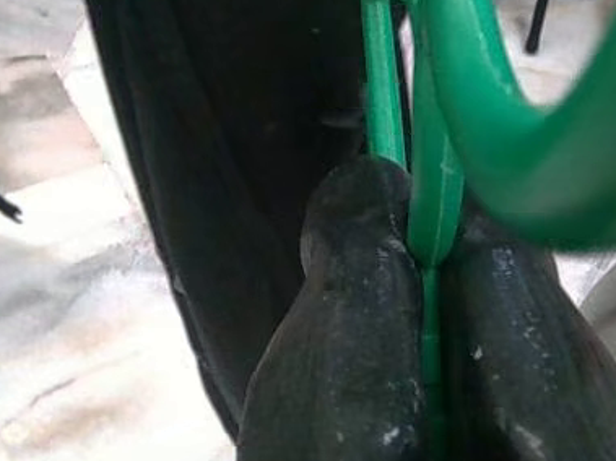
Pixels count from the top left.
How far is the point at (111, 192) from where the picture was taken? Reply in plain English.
The camera is separated from the point at (111, 192) by 100.6 centimetres.

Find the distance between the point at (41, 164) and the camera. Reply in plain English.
From where the picture was taken, the point at (41, 164) is about 103.9 centimetres away.

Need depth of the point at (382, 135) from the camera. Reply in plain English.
The camera is separated from the point at (382, 135) by 10.3 centimetres.

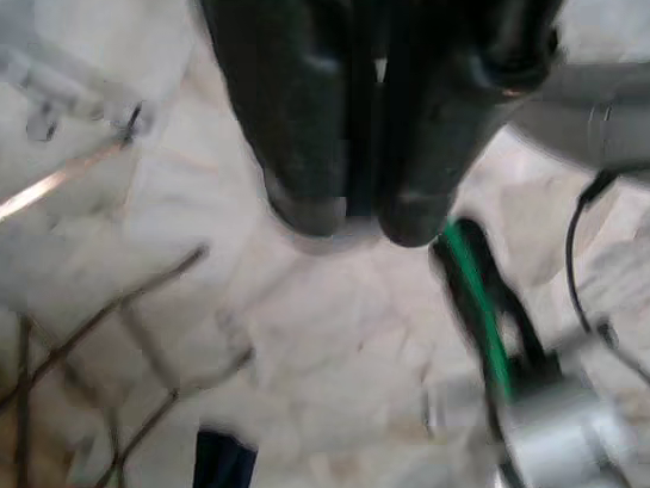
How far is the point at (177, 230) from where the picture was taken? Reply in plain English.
The camera is separated from the point at (177, 230) by 113.2 centimetres.

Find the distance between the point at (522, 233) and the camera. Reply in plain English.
From where the picture was taken, the point at (522, 233) is about 113.7 centimetres away.

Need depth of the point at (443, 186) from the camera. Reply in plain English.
The camera is separated from the point at (443, 186) by 7.5 centimetres.

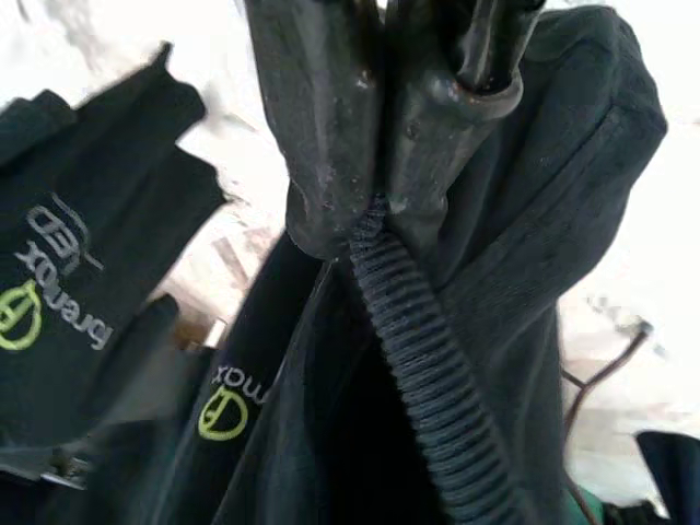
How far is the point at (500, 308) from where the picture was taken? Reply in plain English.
The camera is separated from the point at (500, 308) by 9.7 centimetres.

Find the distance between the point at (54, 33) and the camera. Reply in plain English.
From where the picture was taken, the point at (54, 33) is about 87.6 centimetres away.

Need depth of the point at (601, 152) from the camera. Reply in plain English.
The camera is separated from the point at (601, 152) by 10.9 centimetres.

